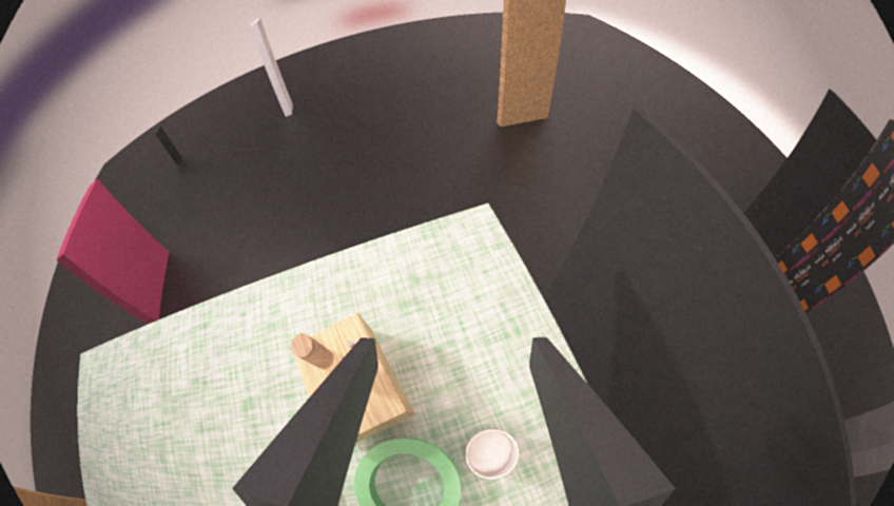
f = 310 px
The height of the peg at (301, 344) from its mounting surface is 5.1 centimeters.
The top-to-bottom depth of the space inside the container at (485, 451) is 2.6 centimeters.
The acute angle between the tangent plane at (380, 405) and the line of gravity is 90°.
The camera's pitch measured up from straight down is 32°.
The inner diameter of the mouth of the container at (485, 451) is 4.8 centimeters.
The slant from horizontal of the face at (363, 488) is 1°.
